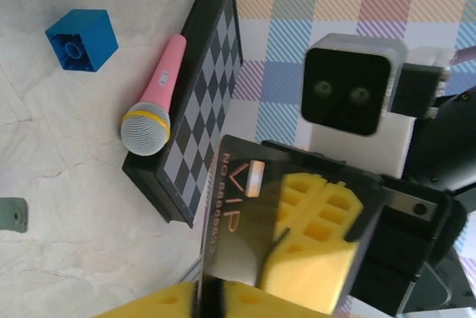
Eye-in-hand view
First claim: the card @ (242, 211) is closer to the camera than the pink microphone. Second claim: the pink microphone is closer to the camera than the card @ (242, 211). Which should be rejected, the first claim or the second claim? Format: JSON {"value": "the second claim"}
Rotating the picture 90 degrees counterclockwise, which would sit farther left, the blue block @ (82, 39) or the card @ (242, 211)? Format: JSON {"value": "the blue block"}
In standard image coordinates, where y grows downward, which of the blue block @ (82, 39) or the pink microphone has the larger y value? Format: JSON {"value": "the pink microphone"}
Suppose the blue block @ (82, 39) and the pink microphone switched positions. On which side of the pink microphone would the blue block @ (82, 39) then be, left or right? Format: JSON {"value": "right"}
With x growing to the right, is centre_x minus the pink microphone's x greater than zero? Format: JSON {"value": "yes"}
Looking at a see-through print of this image from behind, is the blue block @ (82, 39) to the right or left of the card @ (242, 211)? Format: JSON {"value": "right"}
